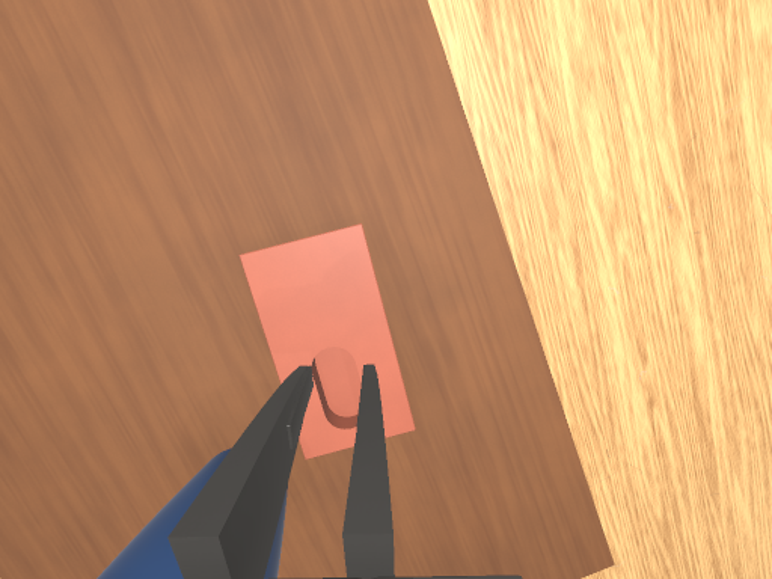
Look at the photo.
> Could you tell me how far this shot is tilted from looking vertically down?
9 deg.
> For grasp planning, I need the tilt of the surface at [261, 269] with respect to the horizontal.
0 deg.
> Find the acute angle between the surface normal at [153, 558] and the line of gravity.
85 deg.
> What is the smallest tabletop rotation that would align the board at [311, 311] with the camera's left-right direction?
76 deg.
